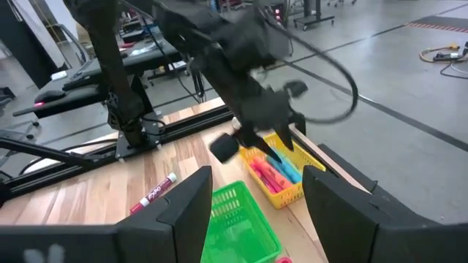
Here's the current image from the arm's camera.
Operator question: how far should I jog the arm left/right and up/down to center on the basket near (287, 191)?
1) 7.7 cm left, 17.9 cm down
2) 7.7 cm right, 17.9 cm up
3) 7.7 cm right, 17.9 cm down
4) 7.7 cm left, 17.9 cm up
3)
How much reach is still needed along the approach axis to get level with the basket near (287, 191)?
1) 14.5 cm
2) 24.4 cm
2)
